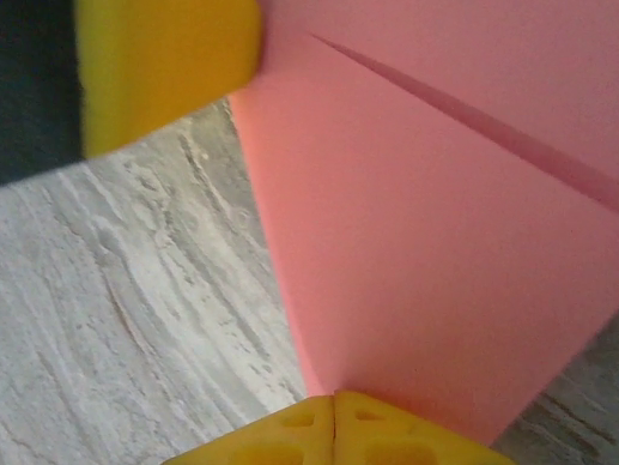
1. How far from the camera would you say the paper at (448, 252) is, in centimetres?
7.7
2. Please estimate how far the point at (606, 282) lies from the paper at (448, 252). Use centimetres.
2.4
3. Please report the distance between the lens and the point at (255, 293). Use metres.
0.108
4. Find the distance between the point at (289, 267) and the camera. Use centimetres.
9.9
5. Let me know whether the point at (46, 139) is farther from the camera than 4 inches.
Nope.
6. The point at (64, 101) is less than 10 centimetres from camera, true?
Yep.
